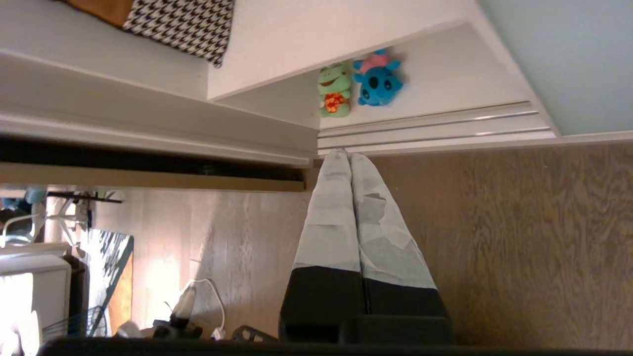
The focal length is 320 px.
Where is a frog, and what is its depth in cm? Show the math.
Position in the image: (335, 74)
Endpoints: (318, 89), (349, 89)
Apparent span = 349 − 318 = 31 px
Real span ≈ 10.6 cm
Depth = focal length × real span ÷ apparent span = 320 × 10.6 ÷ 31 = 109.4 cm
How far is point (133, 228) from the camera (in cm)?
248.7
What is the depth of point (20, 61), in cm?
57.6
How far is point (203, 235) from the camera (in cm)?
180.1
